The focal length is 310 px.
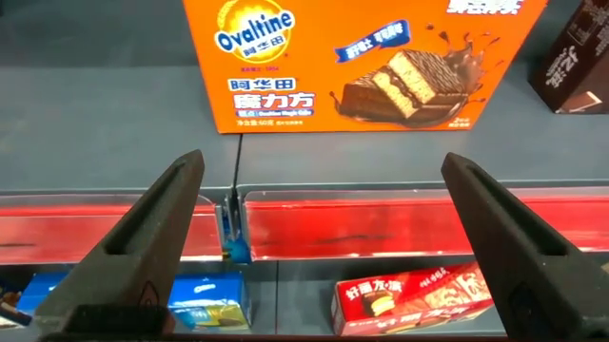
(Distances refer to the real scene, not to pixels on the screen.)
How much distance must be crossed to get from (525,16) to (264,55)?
5.32 inches

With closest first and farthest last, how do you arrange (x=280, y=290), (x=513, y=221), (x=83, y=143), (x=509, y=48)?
1. (x=513, y=221)
2. (x=509, y=48)
3. (x=83, y=143)
4. (x=280, y=290)

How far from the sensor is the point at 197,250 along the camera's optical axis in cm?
19.8

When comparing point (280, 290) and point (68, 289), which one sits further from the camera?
point (280, 290)

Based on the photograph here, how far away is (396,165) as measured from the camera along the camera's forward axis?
19.5cm

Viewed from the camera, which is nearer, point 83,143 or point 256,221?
point 256,221

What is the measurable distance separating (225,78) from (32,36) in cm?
27.2

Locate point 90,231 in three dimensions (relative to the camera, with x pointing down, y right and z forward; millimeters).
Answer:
(37, -131, 190)

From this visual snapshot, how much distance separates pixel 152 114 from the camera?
23.1 centimetres

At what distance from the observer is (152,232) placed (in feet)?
0.265

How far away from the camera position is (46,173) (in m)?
0.197

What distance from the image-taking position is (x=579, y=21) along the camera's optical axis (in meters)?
0.197

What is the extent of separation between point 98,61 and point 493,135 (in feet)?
1.084

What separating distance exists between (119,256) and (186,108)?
0.180 meters

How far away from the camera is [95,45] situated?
29.5 centimetres

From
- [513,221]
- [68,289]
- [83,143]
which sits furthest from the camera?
[83,143]

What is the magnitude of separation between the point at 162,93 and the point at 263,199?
0.139 meters

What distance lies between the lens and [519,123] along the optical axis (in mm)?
217

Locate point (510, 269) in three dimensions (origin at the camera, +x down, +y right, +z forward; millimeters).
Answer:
(26, 56, 82)

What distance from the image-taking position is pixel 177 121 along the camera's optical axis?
225 millimetres

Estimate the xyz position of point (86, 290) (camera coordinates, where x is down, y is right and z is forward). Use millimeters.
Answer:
(25, -46, 65)

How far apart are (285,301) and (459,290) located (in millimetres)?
267
